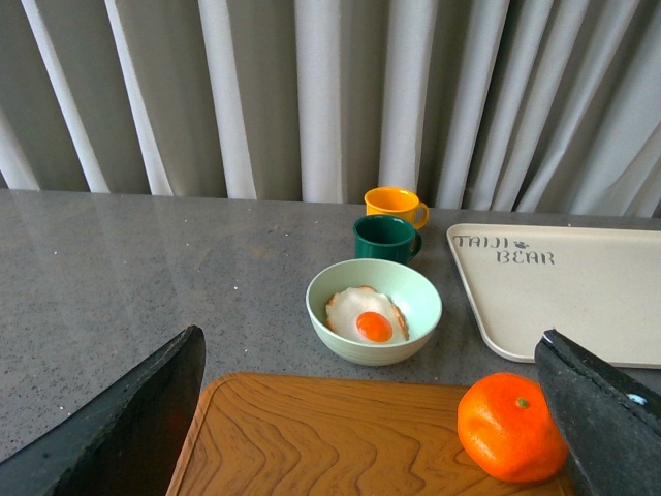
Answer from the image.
Comparing closeness to the camera, which of these claims is accurate: the orange at x=508, y=431 is nearer or the fried egg at x=364, y=315 is nearer?
=> the orange is nearer
If only the right half of the picture were blacked out, would the orange at x=508, y=431 be mostly blacked out too?
=> yes
If the gripper ignored the item closer to the image's top edge, which of the fried egg at x=364, y=315 or the orange at x=508, y=431 would it pick?
=> the orange
In this photo, which edge of the fried egg at x=364, y=315 faces toward the orange at x=508, y=431: left or right?
=> right
